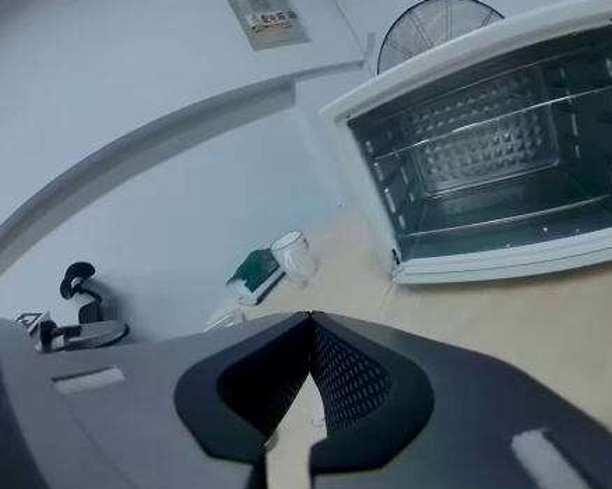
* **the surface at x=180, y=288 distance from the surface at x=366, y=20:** 2100 millimeters.
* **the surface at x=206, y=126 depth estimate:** 976 millimeters.
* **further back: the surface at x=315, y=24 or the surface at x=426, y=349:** The surface at x=315, y=24.
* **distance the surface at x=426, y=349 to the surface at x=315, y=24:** 1740 millimeters.
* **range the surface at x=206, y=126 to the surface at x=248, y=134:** 238 millimeters.
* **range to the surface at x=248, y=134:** 1081 millimeters.
